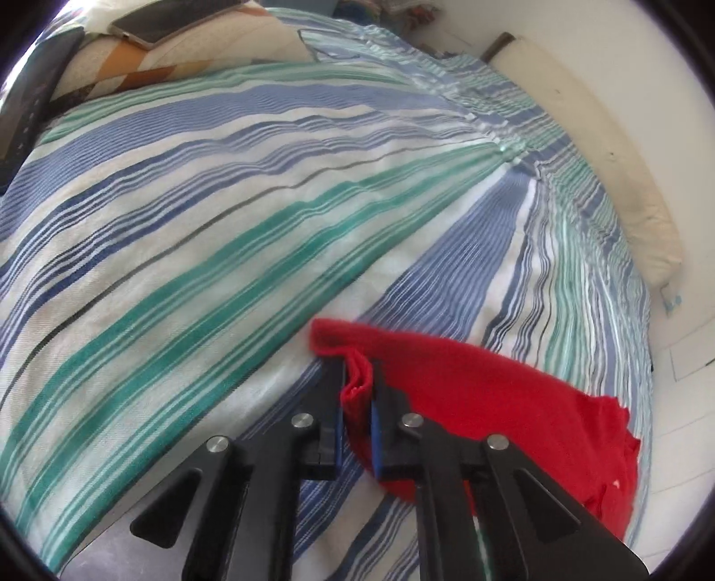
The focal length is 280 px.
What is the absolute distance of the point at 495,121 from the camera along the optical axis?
64.8 centimetres

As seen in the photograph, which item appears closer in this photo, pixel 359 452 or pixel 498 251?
pixel 359 452

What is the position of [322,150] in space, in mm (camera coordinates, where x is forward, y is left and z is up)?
(164, 20, 95)

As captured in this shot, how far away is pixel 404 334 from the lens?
124 mm

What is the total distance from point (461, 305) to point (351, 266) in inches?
2.92

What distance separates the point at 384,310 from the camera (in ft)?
0.43

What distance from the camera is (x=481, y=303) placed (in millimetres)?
167

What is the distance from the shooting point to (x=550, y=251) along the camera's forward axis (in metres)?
0.28

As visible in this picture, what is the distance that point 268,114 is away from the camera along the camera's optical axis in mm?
160

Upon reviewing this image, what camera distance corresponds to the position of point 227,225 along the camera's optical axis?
10.8 cm

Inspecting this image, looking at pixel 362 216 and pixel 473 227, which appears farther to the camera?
pixel 473 227

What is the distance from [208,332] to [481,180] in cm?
30.3

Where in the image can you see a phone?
(170, 17)

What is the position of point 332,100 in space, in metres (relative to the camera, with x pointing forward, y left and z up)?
(0.210, 0.019, 0.180)

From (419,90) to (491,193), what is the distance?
10.17 inches

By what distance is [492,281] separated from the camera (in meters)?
0.18

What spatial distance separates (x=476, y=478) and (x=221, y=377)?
8.7 cm

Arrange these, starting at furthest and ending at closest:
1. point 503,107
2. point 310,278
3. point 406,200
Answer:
1. point 503,107
2. point 406,200
3. point 310,278
